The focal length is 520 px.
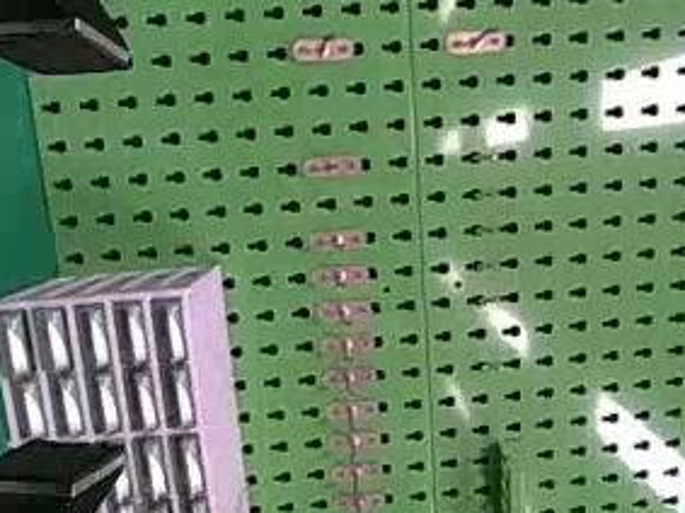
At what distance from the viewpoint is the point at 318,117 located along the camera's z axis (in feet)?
2.263

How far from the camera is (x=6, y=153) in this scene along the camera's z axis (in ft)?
2.087

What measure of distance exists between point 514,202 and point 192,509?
21.90 inches

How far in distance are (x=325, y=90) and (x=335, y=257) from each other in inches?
8.92

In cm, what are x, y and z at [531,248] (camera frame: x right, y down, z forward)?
(26.4, -1.2, 71.5)

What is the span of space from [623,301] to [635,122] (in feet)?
0.824

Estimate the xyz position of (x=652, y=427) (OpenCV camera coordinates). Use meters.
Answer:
(0.468, 0.258, 0.757)

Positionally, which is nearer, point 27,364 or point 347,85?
point 27,364

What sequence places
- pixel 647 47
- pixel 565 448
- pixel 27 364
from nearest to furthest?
1. pixel 27 364
2. pixel 647 47
3. pixel 565 448

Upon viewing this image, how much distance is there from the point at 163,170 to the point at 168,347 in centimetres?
24.6

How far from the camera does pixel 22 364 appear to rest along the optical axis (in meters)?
0.583

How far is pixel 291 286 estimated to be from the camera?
2.386ft

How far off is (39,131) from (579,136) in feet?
2.342

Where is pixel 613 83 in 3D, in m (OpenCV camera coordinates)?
(0.364, -0.232, 0.675)

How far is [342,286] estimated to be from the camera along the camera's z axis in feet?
2.390

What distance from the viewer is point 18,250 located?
2.123 feet

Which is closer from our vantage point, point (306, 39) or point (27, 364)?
point (27, 364)

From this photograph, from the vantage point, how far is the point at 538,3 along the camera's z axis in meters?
0.672

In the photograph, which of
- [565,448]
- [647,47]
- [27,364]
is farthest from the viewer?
[565,448]

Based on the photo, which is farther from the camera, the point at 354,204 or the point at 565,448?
the point at 565,448

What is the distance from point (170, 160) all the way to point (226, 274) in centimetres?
16.7

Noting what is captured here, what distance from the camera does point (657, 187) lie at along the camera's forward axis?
0.697 metres

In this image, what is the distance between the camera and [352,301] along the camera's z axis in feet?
2.396
